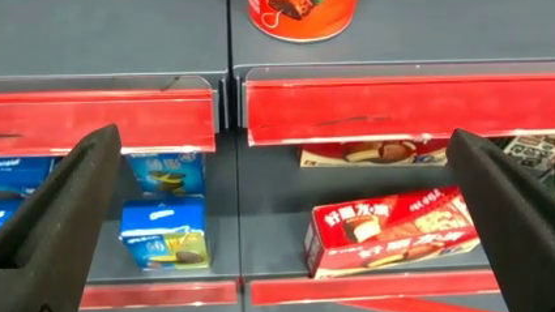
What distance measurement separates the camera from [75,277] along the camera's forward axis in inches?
3.50

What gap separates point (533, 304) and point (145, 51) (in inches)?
9.00

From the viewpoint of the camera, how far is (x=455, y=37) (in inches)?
10.55

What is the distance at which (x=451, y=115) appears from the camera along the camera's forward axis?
0.873 ft

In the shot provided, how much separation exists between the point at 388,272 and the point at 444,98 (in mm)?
400

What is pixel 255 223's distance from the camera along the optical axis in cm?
62.8

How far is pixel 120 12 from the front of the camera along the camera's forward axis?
268mm

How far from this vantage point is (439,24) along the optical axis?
274 mm

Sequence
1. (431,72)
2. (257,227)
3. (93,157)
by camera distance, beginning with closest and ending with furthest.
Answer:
(93,157), (431,72), (257,227)

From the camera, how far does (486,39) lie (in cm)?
26.7

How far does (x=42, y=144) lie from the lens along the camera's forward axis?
0.249 metres

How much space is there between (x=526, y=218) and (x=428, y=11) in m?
0.221

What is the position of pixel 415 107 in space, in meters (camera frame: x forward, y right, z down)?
(0.262, 0.083, -0.029)

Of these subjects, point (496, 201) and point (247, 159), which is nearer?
point (496, 201)

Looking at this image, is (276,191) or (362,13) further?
(276,191)

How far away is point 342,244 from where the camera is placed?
1.674ft

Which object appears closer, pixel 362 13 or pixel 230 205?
pixel 362 13

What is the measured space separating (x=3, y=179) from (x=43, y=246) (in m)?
0.527

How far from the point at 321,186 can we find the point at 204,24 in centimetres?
43.2

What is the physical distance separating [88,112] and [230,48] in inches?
3.62

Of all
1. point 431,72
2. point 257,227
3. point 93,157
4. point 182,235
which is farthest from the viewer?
point 257,227

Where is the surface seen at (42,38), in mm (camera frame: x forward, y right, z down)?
(254, -144, -72)

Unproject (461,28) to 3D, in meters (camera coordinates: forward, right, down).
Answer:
(0.272, 0.114, -0.080)
